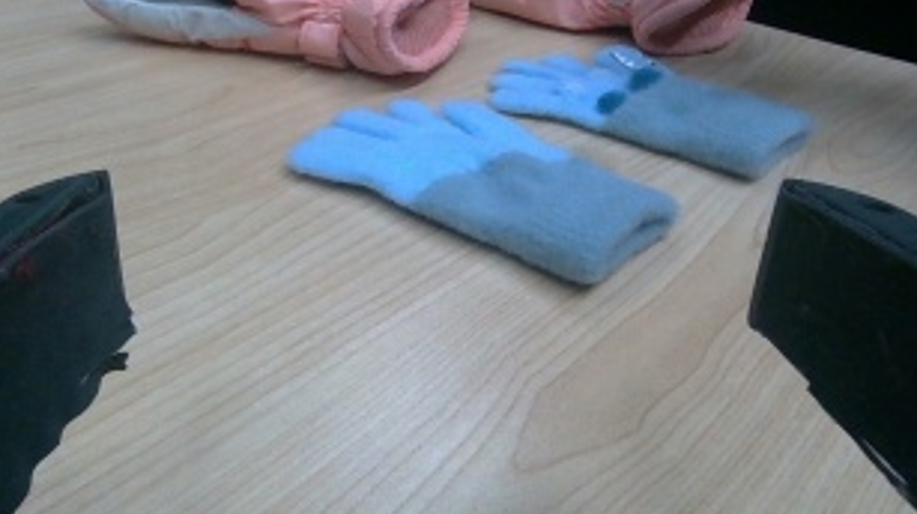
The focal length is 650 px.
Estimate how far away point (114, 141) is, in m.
0.27
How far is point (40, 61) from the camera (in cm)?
34.5
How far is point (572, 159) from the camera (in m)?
0.24
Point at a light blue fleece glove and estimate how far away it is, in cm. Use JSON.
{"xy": [703, 124], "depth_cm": 26.7}
